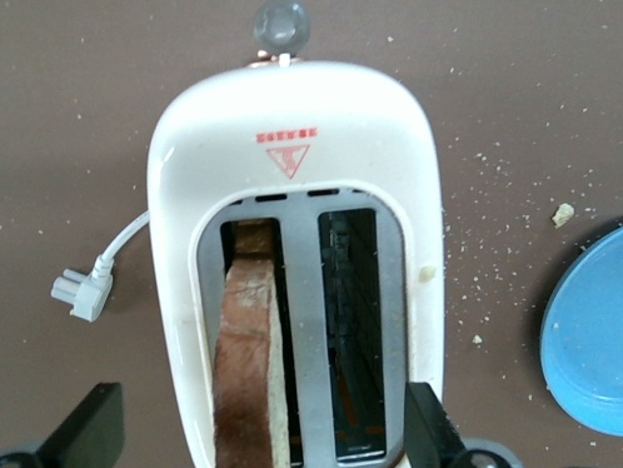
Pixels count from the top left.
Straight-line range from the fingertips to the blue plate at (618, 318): 14.6 in.
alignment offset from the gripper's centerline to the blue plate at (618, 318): Right by 11.1 in; down by 1.9 in.
